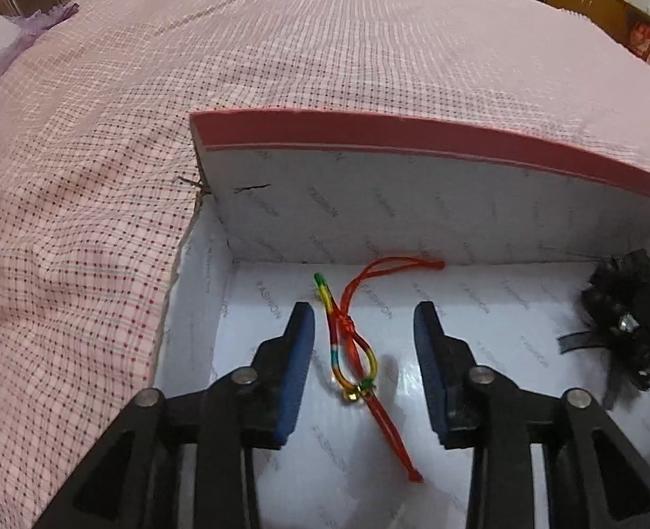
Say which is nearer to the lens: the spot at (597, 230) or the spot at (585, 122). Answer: The spot at (597, 230).
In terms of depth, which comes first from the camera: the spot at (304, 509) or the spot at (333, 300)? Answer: The spot at (304, 509).
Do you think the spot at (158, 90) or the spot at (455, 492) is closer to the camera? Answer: The spot at (455, 492).
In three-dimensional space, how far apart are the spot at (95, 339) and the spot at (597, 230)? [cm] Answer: 27.2cm.
